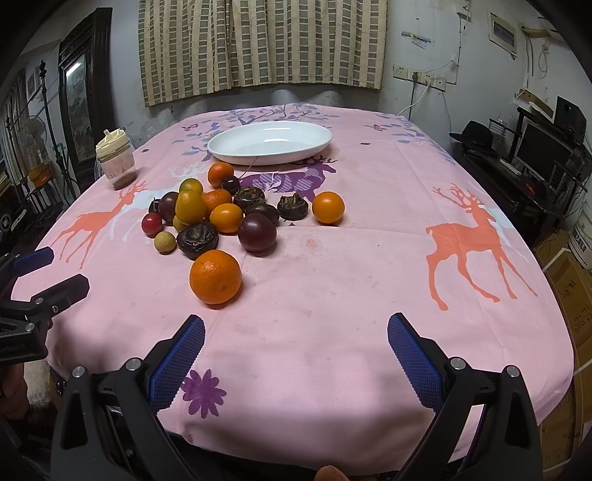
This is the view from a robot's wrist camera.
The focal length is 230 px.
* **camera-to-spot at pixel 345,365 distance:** 0.142 m
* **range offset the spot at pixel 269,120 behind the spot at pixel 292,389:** 0.471 m
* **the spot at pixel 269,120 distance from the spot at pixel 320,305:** 0.613 m
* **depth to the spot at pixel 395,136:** 0.510 m
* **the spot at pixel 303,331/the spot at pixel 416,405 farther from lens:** The spot at pixel 303,331
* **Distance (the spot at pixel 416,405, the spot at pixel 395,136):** 0.600 m
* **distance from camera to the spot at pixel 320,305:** 0.183 m
